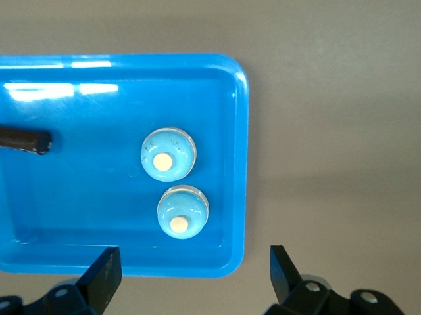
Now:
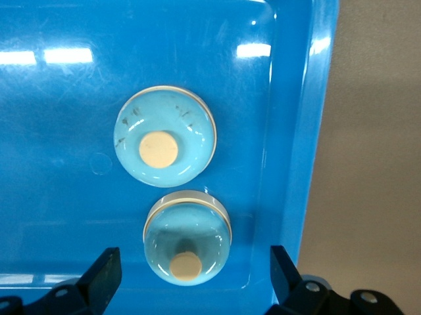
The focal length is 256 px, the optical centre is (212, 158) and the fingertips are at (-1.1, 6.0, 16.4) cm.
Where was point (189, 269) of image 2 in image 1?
[182, 225]
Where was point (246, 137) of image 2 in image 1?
[213, 153]
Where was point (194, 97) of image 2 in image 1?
[182, 133]
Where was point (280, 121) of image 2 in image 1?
[229, 146]
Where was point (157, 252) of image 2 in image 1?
[164, 217]
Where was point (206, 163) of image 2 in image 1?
[190, 167]
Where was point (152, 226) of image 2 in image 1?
[162, 204]
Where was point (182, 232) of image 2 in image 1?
[177, 206]
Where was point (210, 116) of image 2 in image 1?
[191, 142]
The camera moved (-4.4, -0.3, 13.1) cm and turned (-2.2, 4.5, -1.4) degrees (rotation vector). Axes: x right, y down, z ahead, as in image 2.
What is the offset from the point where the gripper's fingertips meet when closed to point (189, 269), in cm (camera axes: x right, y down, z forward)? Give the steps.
Match in image 1: (182, 225)
Lens distortion: small
Without the rotation = (182, 225) rotated by (2.2, -4.5, 1.4) degrees = (160, 214)
Shift in y = 214 - 269 = -55 px
Pixels from centre = 214 - 158 = 56 px
Depth = (focal length × move down - pixels from centre × move ahead) / shift = (256 × (-0.3) - 56 × 13.1) / (-55) = (-76.8 - 733.6) / (-55) = -810.4 / (-55) = 14.7 cm
Right of the camera = (x - centre x) × depth / focal length = (189 - 212) × 14.7 / 256 = -1.3 cm
Down from the camera = (y - centre y) × depth / focal length = (269 - 158) × 14.7 / 256 = 6.4 cm
From the fingertips = (right, down, depth) - fingertips = (-1.3, 6.4, 14.7) - (-1.1, 6.0, 16.4) = (-0.2, 0.4, -1.7) cm
Would closing now pinch that exact spot? yes
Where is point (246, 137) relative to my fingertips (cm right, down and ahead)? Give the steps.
Match in image 1: (213, 153)
Lens distortion: small
Without the rotation = (213, 153) rotated by (2.2, -4.5, 1.4) degrees = (193, 143)
Shift in x = 193 - 246 = -53 px
Pixels from centre = 193 - 212 = -19 px
Depth = (focal length × move right - pixels from centre × move ahead) / shift = (256 × (-4.4) - (-19) × 13.1) / (-53) = (-1126.4 - (-248.9)) / (-53) = -877.5 / (-53) = 16.6 cm
Right of the camera = (x - centre x) × depth / focal length = (246 - 212) × 16.6 / 256 = 2.2 cm
Down from the camera = (y - centre y) × depth / focal length = (137 - 158) × 16.6 / 256 = -1.4 cm
From the fingertips = (right, down, depth) - fingertips = (2.2, -1.4, 16.6) - (-1.1, 6.0, 16.4) = (3.3, -7.4, 0.2) cm
Would closing now pinch that exact spot? no
